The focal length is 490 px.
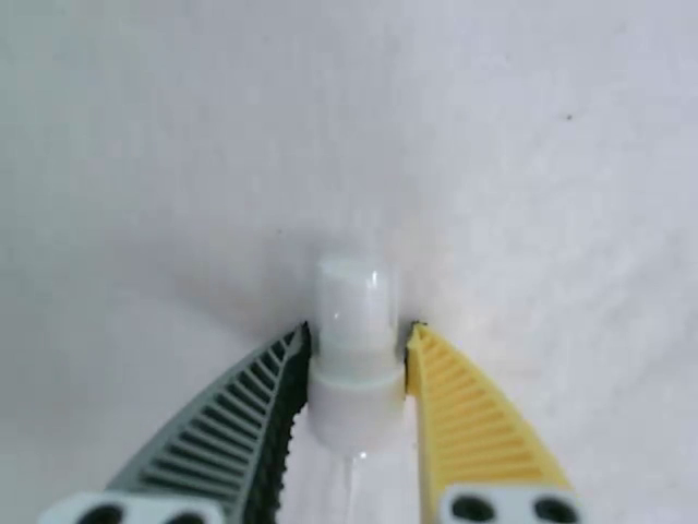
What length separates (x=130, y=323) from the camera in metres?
0.144

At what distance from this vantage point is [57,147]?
12.7 centimetres

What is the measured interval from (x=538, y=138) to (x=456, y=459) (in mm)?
81

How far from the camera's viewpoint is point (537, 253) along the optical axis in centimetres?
13.5

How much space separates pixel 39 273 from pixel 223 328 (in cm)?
5.3

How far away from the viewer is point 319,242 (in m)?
0.135

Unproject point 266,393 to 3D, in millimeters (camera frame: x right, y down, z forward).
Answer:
(-18, 27, 103)

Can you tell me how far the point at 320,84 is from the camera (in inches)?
4.76

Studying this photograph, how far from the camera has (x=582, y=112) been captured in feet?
0.403

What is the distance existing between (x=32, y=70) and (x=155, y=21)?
0.111ft

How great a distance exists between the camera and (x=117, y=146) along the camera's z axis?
0.127m

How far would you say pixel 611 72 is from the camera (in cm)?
12.0

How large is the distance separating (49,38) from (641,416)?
193mm

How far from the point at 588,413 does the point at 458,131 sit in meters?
0.095

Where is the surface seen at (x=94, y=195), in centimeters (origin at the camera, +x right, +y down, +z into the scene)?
(-6.8, -1.8, 13.1)

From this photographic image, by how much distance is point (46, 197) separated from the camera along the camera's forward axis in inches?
5.17

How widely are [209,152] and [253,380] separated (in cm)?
6.0

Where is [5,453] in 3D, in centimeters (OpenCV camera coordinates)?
(-11.1, 6.1, 15.8)
